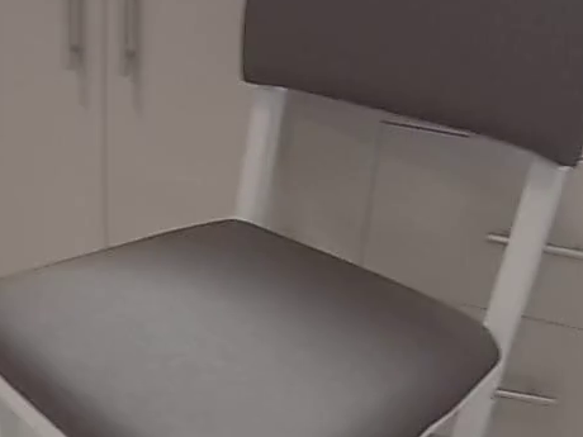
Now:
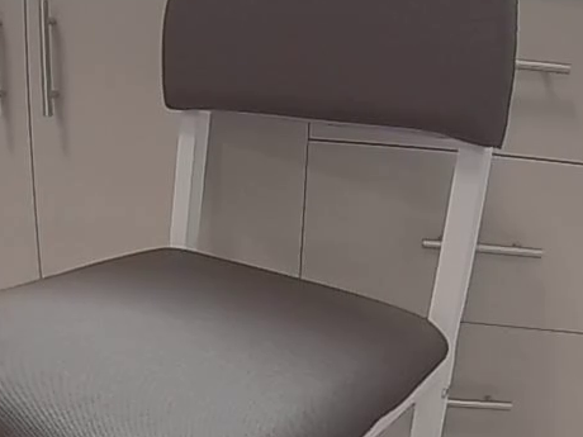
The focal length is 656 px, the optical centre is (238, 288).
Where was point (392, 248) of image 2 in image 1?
[456, 238]
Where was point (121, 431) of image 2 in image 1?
[183, 429]
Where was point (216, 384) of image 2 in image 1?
[274, 384]
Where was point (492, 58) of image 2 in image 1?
[578, 79]
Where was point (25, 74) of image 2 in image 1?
[103, 31]
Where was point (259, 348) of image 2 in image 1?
[318, 347]
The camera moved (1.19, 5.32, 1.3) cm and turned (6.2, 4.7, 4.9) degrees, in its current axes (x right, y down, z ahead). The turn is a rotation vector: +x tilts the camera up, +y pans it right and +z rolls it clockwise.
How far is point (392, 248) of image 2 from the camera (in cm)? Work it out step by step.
Same point in image 1: (456, 238)
Lens distortion: too large to triangulate
Estimated depth: about 82.0 cm
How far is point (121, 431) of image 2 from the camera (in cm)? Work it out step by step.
Same point in image 1: (183, 429)
Lens distortion: small
Without the rotation = (183, 429) rotated by (-6.2, -4.7, -4.9) degrees = (142, 514)
Disparity in y = 514 - 431 = 83 px
Pixels from centre = 514 - 288 = 226 px
Depth = (focal length * move down - pixels from centre * move ahead) / disparity = (656 * 5.32 - 226 * 1.3) / 83 = (3489.92 - 293.8) / 83 = 3196.12 / 83 = 38.5 cm
